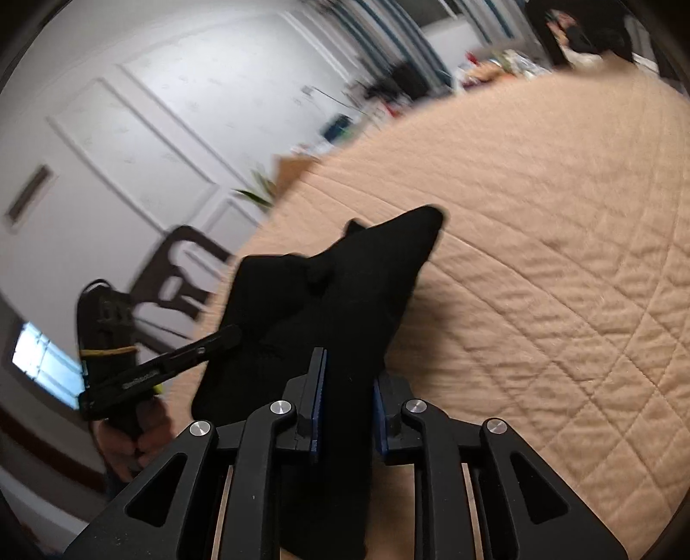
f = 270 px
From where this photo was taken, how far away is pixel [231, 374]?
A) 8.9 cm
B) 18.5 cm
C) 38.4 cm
B)
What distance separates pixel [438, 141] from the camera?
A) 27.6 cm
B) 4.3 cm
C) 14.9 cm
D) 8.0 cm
A)
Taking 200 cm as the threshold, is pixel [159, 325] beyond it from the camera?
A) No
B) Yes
A)
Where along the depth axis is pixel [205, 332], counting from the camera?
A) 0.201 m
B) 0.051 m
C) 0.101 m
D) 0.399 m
D)
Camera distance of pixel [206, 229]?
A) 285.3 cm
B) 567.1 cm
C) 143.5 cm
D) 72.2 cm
C)
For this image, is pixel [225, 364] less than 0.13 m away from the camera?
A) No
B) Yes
A)
